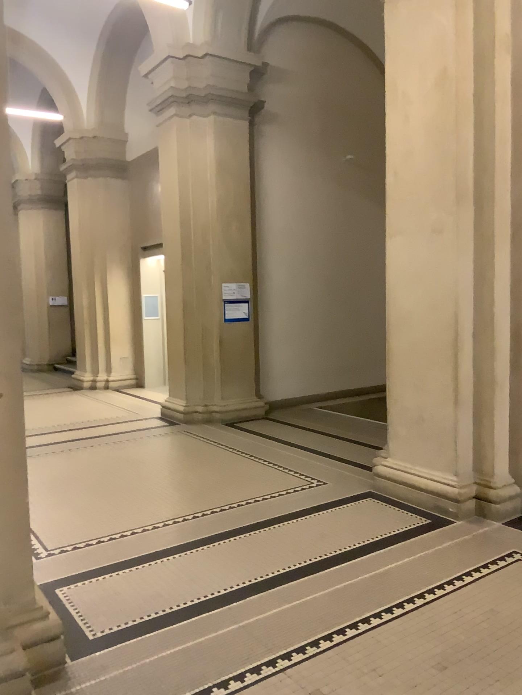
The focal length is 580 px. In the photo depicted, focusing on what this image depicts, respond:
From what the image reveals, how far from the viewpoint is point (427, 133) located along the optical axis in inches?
164

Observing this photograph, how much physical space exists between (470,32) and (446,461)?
9.87 feet

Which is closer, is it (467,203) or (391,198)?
(467,203)

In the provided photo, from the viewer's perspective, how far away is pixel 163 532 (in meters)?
3.88

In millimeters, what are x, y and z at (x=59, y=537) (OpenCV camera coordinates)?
(-1311, 1297, 3801)

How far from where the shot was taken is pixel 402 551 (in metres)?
3.51

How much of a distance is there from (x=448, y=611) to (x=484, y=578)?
43 centimetres

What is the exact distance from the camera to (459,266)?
4.11m

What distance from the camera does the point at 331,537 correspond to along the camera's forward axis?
374 cm

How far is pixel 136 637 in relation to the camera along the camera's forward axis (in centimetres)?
267

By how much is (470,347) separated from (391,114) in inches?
73.5

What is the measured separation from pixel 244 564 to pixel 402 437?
176 cm

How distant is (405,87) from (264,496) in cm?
329

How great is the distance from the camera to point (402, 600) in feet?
9.62

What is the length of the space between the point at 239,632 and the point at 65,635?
813mm

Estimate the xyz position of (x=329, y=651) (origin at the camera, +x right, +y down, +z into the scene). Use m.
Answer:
(0.30, 1.36, 2.53)

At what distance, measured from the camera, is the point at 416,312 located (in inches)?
171

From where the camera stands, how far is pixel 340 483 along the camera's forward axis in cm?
477

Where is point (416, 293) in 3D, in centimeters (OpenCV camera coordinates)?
(116, -35, 433)
